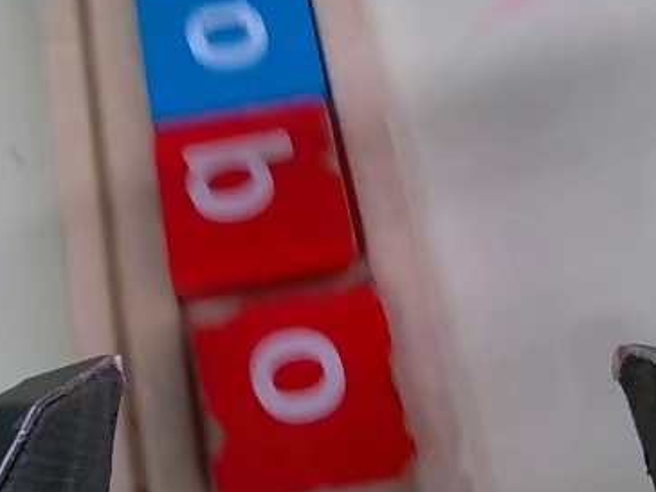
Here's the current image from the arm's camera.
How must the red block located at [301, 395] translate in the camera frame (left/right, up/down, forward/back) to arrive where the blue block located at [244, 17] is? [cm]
left by 1.1, up by 6.8 and forward by 1.9

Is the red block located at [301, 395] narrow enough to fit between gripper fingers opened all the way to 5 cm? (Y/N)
Y.

